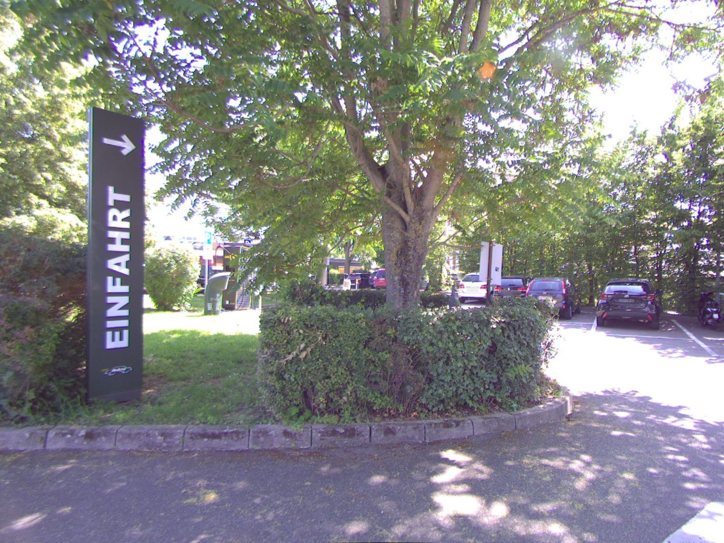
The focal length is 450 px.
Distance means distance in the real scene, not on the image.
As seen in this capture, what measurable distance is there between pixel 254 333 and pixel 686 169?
15.1m

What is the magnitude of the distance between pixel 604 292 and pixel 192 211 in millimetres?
11881

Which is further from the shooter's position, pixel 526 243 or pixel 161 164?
pixel 526 243

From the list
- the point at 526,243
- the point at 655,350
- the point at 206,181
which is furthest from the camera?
the point at 526,243

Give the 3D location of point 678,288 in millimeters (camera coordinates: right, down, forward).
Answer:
(11334, 565, 15334)

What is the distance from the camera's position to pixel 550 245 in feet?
74.0

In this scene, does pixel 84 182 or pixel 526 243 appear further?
pixel 526 243

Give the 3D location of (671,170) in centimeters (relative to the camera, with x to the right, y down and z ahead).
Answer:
(987, -309, 1370)

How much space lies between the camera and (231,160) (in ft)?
14.3

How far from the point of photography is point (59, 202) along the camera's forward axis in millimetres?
15440

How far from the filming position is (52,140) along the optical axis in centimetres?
1349

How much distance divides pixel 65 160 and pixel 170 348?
11.1 m

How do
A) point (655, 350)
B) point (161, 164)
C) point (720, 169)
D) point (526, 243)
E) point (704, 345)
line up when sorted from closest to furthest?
point (161, 164) < point (655, 350) < point (704, 345) < point (720, 169) < point (526, 243)

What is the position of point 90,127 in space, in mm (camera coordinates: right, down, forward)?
(-2646, -1351, 4535)

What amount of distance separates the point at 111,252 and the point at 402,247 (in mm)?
3593

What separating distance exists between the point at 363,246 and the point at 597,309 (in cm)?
838

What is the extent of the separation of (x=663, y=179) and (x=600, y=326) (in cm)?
604

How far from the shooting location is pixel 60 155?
46.2ft

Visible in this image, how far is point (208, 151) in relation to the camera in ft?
14.0

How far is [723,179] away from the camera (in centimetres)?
1218

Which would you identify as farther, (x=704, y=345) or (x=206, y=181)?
(x=704, y=345)

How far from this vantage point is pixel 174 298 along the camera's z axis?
14.6m

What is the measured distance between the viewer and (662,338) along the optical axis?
34.8ft
